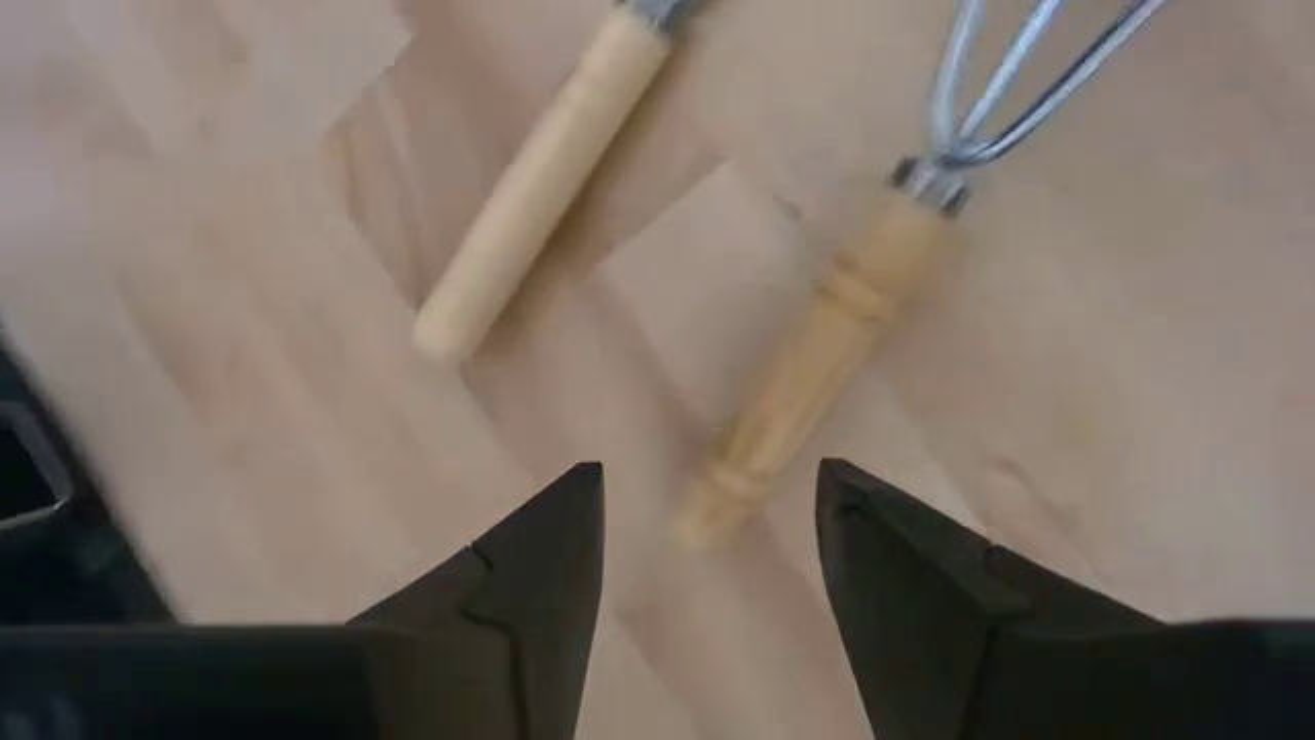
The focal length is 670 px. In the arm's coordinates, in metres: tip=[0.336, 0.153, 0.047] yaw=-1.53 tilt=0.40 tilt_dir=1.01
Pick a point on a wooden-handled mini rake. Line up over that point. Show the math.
Wooden-handled mini rake: at (878, 268)
Where the gripper would land: (760, 435)
Error right in the picture ≈ 0.023 m
Error up in the picture ≈ 0.035 m
Picture right, in the arm's axes = (cos(yaw), sin(yaw)) = (cos(-1.53), sin(-1.53)) = (0.041, -0.999)
Picture up, in the arm's axes = (-sin(yaw), cos(yaw)) = (0.999, 0.041)
Move = error right × picture right + error up × picture up = 0.023 × (0.041, -0.999) + 0.035 × (0.999, 0.041) = (0.036, -0.022) m
Target = tip + move = (0.336, 0.153) + (0.036, -0.022) = (0.372, 0.131) m
Distance to move = √(0.036² + (-0.022)²) = 0.042 m
Already lined up (within 0.02 m)? 0.042 ≥ 0.02, so no
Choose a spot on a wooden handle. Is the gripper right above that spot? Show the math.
Wooden handle: at (623, 60)
Where the gripper would land: (760, 435)
Error right in the picture ≈ -0.032 m
Error up in the picture ≈ 0.080 m
Picture right, in the arm's axes = (cos(yaw), sin(yaw)) = (cos(-1.53), sin(-1.53)) = (0.041, -0.999)
Picture up, in the arm's axes = (-sin(yaw), cos(yaw)) = (0.999, 0.041)
Move = error right × picture right + error up × picture up = -0.032 × (0.041, -0.999) + 0.080 × (0.999, 0.041) = (0.079, 0.035) m
Target = tip + move = (0.336, 0.153) + (0.079, 0.035) = (0.415, 0.188) m
Distance to move = √(0.079² + 0.035²) = 0.086 m
Lined up (within 0.02 m)? 0.086 ≥ 0.02, so no
